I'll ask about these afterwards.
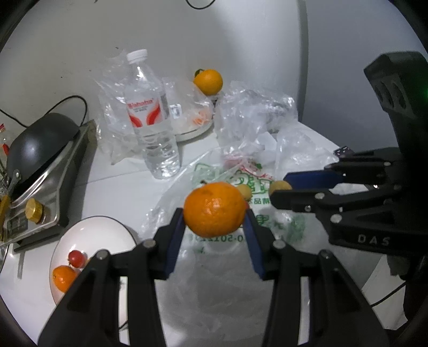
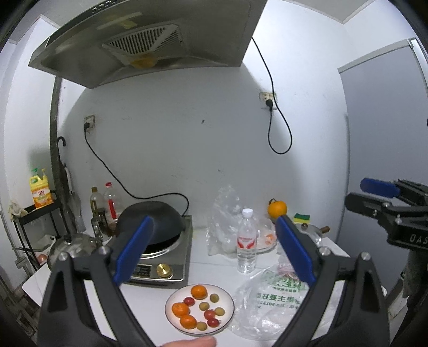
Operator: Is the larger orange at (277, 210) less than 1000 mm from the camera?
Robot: yes
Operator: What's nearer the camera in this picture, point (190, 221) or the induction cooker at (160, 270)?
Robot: induction cooker at (160, 270)
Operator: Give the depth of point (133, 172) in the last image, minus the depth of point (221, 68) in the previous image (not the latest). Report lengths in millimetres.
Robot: 241
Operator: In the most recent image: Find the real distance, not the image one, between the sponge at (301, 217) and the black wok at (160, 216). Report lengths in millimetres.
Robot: 703
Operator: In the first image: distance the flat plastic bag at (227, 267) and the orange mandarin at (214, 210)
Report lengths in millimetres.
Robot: 116
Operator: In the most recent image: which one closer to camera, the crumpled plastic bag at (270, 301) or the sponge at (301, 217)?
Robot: crumpled plastic bag
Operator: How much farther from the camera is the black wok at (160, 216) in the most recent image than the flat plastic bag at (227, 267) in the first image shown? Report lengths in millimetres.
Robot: 416
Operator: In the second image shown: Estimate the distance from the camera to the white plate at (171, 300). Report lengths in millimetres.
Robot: 334
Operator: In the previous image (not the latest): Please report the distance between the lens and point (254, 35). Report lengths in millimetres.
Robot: 487
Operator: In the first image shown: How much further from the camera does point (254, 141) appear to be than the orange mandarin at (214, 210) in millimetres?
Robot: 143
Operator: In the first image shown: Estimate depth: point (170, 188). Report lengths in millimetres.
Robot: 216
